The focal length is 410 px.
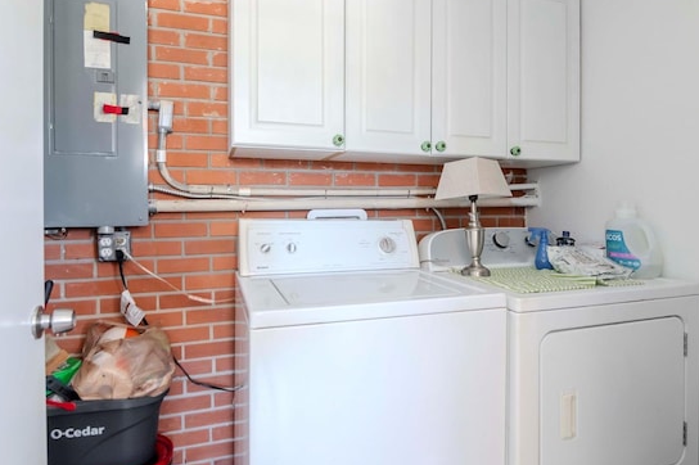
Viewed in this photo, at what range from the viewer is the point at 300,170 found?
5.85 ft

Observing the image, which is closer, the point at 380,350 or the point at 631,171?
the point at 380,350

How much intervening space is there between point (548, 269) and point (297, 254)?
3.50ft

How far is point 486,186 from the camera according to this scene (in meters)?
1.47

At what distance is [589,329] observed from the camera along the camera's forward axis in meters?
1.21

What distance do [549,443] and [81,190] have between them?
1.73 m

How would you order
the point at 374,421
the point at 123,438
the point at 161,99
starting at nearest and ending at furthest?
the point at 374,421 < the point at 123,438 < the point at 161,99

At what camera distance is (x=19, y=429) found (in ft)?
2.45

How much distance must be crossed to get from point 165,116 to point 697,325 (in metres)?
2.05

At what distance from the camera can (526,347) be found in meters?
1.15

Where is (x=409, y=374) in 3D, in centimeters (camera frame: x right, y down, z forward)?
(16, 38, 110)

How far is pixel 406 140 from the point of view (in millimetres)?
1609

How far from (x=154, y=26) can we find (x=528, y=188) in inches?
73.4

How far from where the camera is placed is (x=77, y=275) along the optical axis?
1538 mm

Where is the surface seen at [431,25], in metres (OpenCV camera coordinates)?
(0.33, -0.84, 1.60)

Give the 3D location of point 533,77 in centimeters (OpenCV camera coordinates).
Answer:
(82, -69, 175)

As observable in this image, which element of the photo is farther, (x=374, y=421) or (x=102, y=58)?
(x=102, y=58)

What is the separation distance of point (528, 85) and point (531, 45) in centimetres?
18

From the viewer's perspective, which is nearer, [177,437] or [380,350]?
[380,350]

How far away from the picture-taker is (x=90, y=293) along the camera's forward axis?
1553mm

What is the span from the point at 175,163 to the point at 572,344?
1536 millimetres

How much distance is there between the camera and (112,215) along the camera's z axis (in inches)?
58.9

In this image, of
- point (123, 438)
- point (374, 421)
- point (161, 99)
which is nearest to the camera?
point (374, 421)
